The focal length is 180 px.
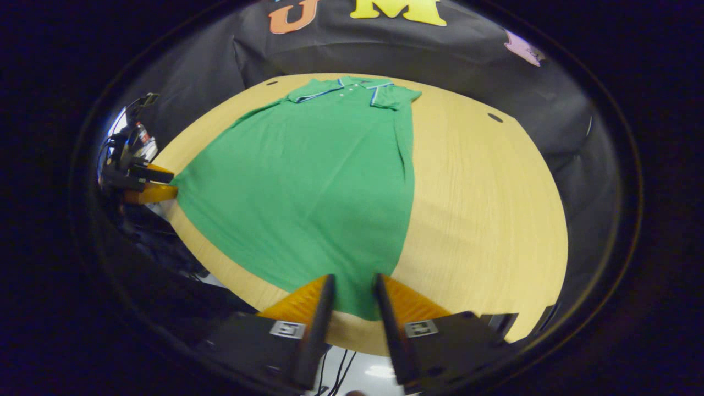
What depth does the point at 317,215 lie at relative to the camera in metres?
0.176

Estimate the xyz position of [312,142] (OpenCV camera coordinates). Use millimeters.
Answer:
(-59, -101, 244)

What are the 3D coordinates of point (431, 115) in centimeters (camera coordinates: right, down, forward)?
(16.6, -20.9, 30.0)

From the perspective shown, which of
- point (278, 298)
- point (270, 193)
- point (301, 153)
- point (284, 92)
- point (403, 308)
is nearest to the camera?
point (403, 308)

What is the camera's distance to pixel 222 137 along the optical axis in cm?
28.0

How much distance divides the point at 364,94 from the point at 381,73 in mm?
310

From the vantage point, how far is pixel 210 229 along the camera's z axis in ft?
0.547

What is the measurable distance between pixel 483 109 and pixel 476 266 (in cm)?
56.5

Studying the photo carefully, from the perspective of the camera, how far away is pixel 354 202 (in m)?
0.184

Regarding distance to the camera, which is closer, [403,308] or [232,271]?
[403,308]

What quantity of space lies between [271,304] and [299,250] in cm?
6.9

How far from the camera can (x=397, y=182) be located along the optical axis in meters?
0.197

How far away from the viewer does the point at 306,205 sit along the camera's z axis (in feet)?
0.602

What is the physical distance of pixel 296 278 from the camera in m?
0.141

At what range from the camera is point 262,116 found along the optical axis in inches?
12.30

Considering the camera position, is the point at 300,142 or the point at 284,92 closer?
the point at 300,142

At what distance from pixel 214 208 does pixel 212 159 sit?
13.7 centimetres

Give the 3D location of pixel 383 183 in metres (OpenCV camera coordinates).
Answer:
(0.035, -0.025, 0.197)

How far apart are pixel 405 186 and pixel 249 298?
0.707ft

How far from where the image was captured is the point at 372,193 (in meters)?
0.189

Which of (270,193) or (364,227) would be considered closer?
(364,227)

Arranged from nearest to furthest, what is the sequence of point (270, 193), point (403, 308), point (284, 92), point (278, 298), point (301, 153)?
point (403, 308) → point (278, 298) → point (270, 193) → point (301, 153) → point (284, 92)

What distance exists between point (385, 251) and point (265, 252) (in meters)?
0.116
